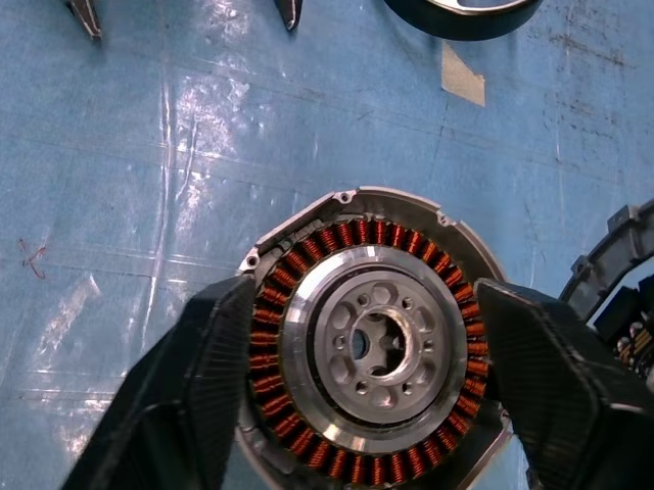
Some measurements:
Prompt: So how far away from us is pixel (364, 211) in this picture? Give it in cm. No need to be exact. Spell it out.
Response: Thirteen centimetres

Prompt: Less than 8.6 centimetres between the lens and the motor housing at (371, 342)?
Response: No

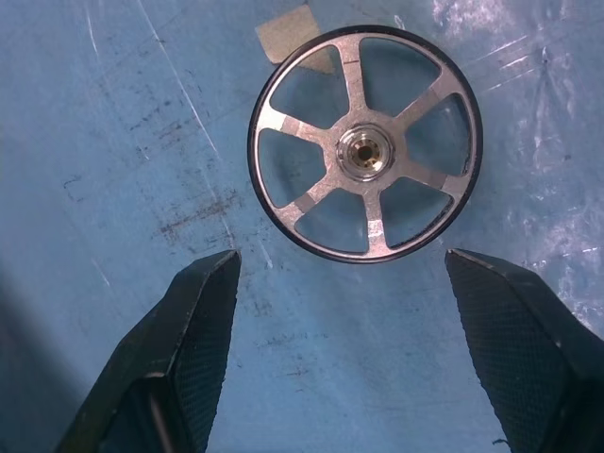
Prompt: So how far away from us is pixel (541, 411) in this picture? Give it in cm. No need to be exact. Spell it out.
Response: Seven centimetres

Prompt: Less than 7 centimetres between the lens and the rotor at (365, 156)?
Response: No

